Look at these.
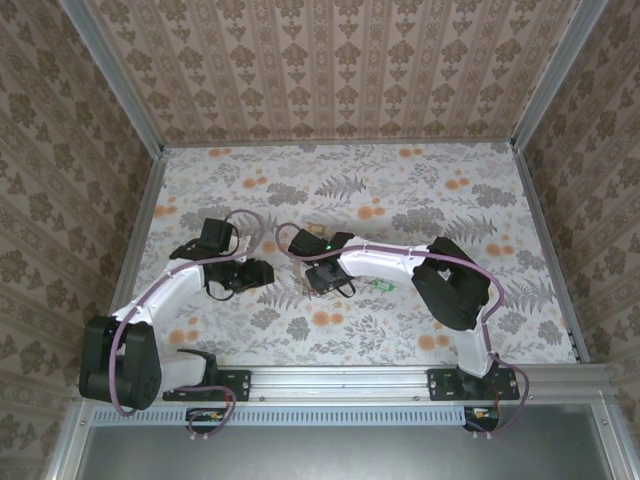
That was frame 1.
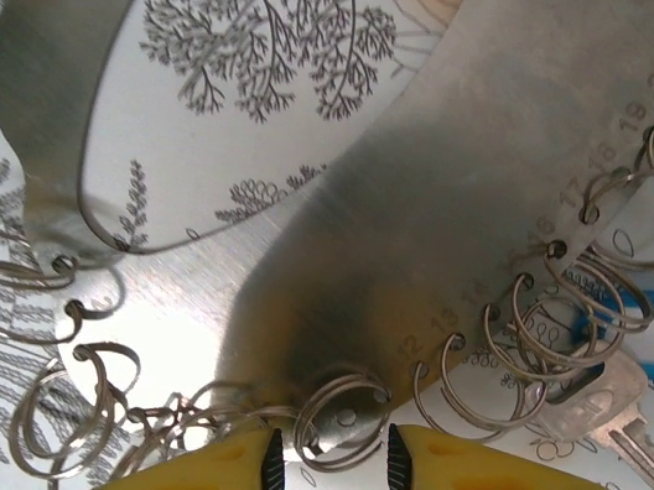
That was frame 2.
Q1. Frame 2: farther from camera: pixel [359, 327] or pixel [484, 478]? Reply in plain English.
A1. Of the pair pixel [359, 327] and pixel [484, 478], the one farther out is pixel [359, 327].

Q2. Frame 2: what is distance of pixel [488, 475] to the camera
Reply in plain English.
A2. The camera is separated from pixel [488, 475] by 6.9 centimeters.

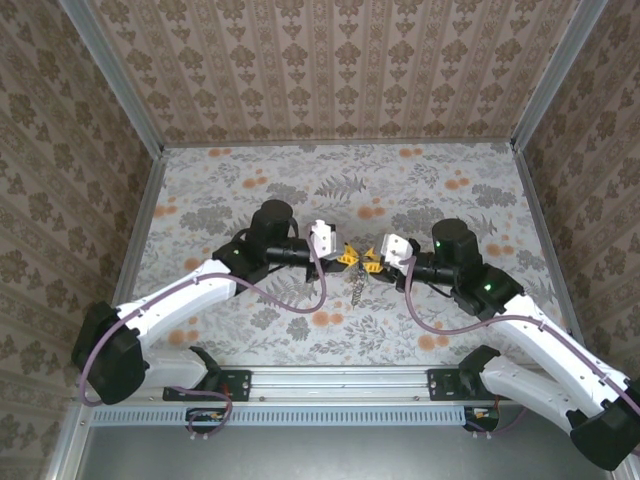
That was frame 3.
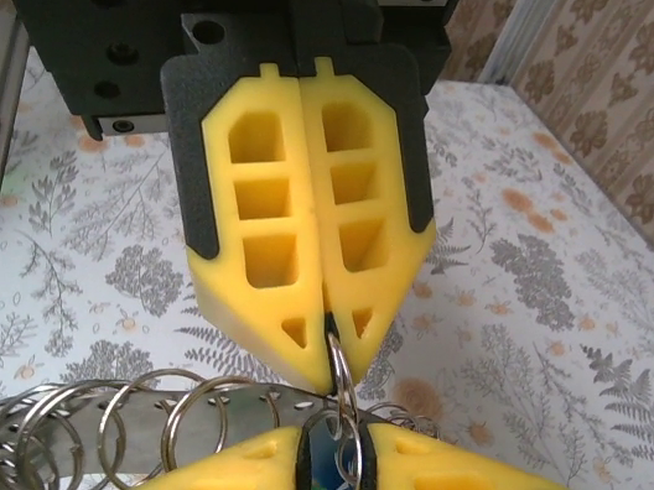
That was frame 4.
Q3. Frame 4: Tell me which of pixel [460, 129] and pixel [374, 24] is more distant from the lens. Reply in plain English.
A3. Of pixel [460, 129] and pixel [374, 24], the one with the larger depth is pixel [460, 129].

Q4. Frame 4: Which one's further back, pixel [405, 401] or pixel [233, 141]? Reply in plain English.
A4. Of pixel [405, 401] and pixel [233, 141], the camera is farther from pixel [405, 401].

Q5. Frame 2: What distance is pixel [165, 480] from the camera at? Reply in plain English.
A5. The depth of pixel [165, 480] is 7.0 centimeters.

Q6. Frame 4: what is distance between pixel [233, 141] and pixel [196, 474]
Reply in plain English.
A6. The distance of pixel [233, 141] from pixel [196, 474] is about 6.0 centimeters.

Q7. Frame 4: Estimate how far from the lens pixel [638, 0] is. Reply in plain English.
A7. Pixel [638, 0] sits 64.9 centimeters from the camera.

